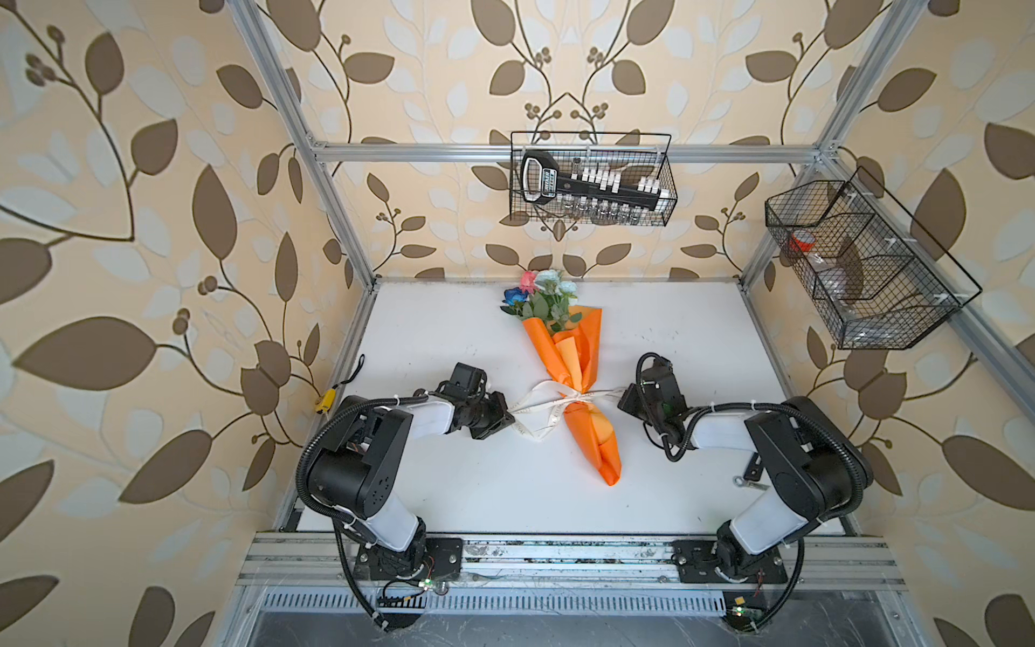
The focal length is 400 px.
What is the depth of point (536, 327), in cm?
100.7
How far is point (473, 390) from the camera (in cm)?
79.6
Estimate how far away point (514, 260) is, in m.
1.21
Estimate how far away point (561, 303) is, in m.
1.15
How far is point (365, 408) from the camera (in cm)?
52.9
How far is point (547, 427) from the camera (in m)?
0.93
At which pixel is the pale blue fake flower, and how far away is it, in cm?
(555, 294), 116.1 cm
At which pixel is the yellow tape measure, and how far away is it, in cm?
(328, 400), 98.2 cm
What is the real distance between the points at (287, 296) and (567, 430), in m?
0.70
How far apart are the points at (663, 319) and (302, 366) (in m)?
0.97
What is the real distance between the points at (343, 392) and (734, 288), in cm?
115.1
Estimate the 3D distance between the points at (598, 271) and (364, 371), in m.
0.73
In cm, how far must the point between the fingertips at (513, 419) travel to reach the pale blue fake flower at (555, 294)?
39.8
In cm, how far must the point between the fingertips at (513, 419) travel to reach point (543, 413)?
7.3
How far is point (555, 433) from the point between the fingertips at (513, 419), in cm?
10.3
